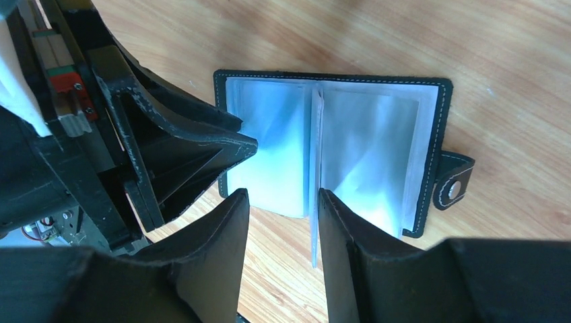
Prompt: How far must the fingertips go to be at the card holder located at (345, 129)? Roughly is fine.
Response: About 7 centimetres straight-line.

